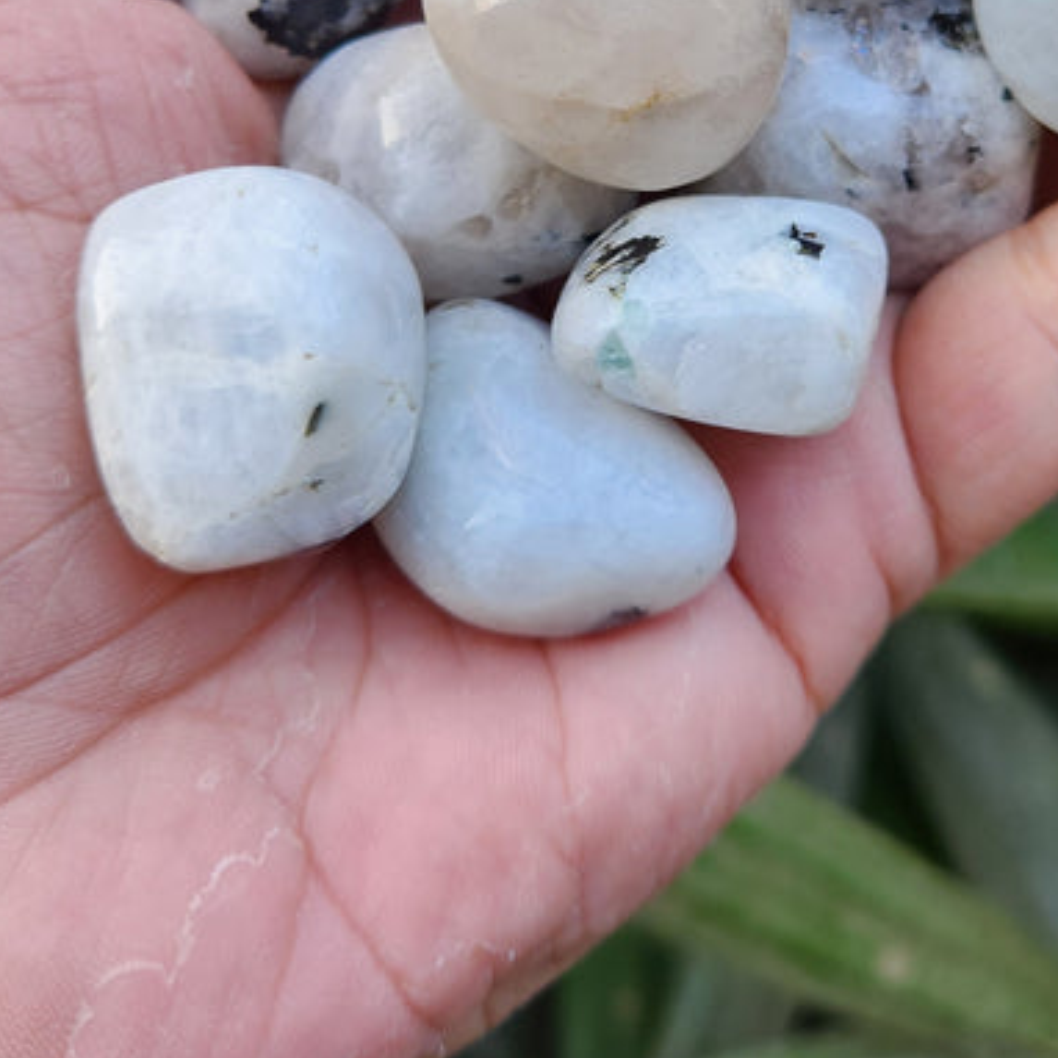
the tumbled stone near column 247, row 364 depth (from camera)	0.21 metres.
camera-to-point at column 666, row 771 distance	0.22 metres.
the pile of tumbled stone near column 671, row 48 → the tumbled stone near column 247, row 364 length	0.04 metres.
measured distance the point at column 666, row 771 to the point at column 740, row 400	0.03 metres.
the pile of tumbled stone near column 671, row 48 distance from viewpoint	0.22 metres.
